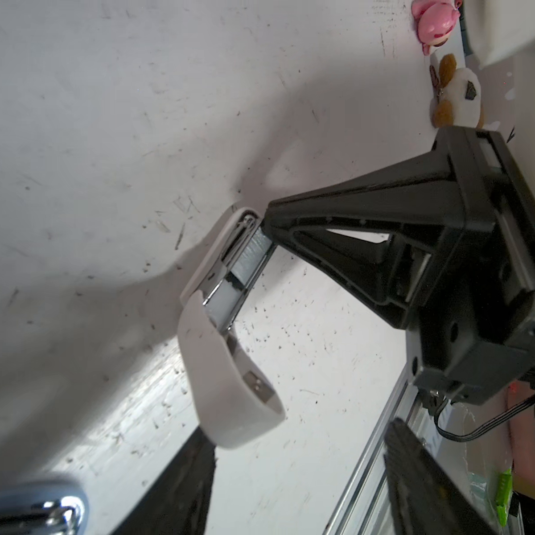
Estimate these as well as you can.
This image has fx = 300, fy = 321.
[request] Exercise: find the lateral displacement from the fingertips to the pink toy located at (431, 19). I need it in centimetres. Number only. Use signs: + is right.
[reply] 13.6
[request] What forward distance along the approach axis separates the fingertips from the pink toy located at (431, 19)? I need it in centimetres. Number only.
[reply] 30.6
